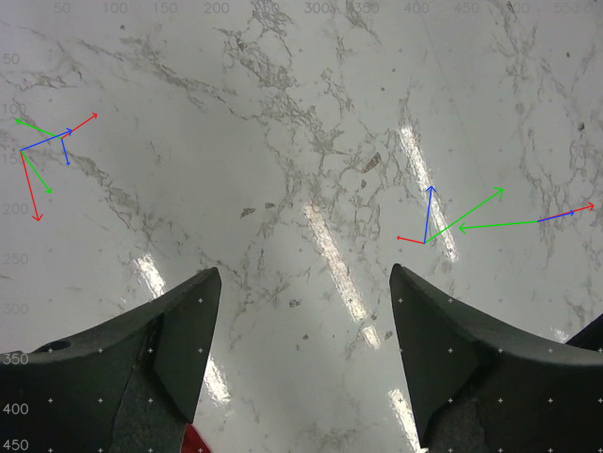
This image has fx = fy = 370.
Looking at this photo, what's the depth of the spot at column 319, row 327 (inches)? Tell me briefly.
Roughly 13.5 in.
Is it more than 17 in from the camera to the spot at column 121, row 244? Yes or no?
No
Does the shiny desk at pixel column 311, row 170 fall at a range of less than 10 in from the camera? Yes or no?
No
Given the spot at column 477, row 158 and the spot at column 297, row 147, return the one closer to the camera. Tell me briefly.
Going with the spot at column 297, row 147.
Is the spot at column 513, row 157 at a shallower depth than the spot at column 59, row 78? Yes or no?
No
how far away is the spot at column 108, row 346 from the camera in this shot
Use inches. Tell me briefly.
I'd estimate 2.8 in.
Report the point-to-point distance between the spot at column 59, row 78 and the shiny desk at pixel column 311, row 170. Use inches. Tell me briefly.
Close to 8.0 in.
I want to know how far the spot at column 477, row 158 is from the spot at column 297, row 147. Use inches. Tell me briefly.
roughly 7.8 in
